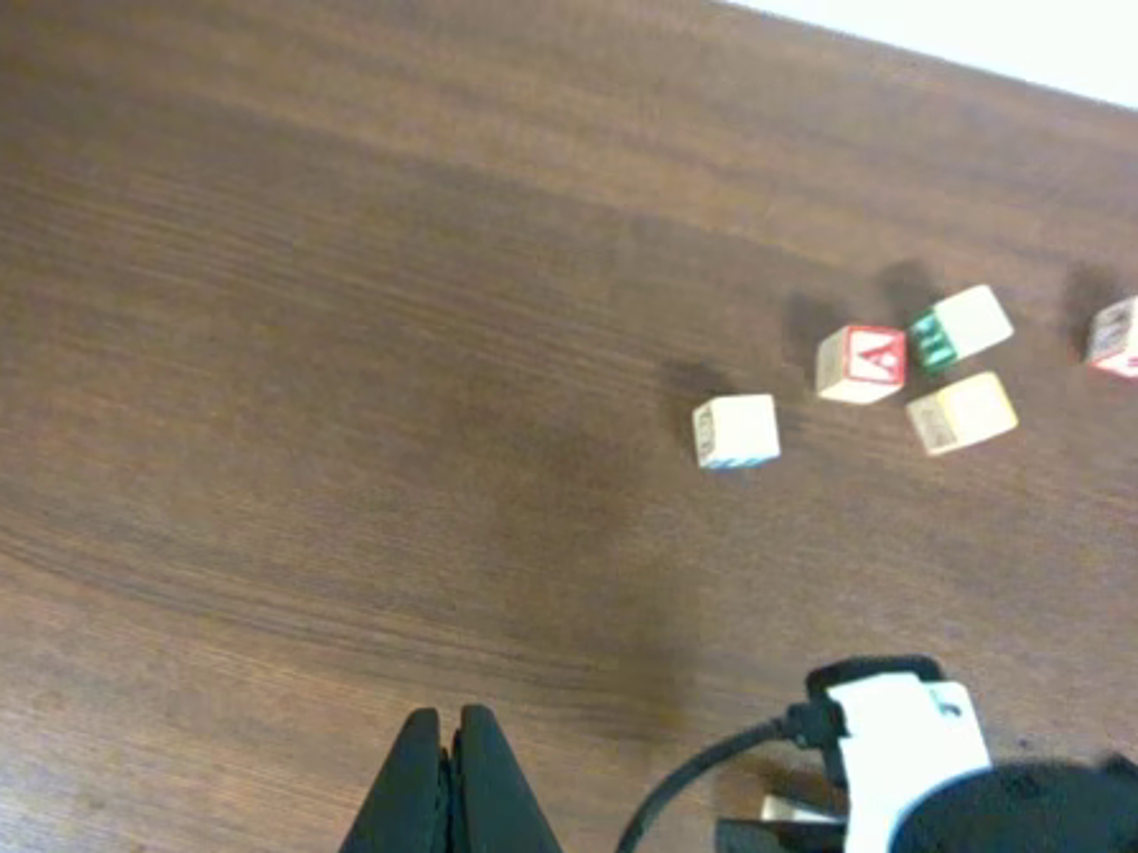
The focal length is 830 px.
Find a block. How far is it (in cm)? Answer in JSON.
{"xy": [866, 352], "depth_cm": 41.4}
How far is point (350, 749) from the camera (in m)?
0.398
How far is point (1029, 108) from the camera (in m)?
0.481
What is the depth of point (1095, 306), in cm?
46.0
